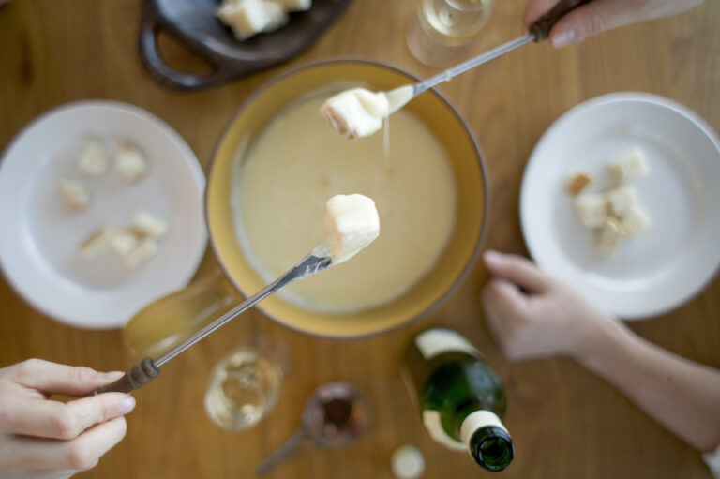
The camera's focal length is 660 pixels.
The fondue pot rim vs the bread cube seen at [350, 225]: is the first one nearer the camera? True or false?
False.

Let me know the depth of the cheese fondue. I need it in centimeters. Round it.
52 centimeters.

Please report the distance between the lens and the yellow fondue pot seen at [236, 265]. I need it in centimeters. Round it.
48 centimeters.

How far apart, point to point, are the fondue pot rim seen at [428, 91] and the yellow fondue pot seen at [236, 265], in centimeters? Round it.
19 centimeters.

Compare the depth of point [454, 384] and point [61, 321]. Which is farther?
Point [61, 321].

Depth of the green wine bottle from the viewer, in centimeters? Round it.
49 centimeters.

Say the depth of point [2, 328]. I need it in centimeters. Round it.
59 centimeters.

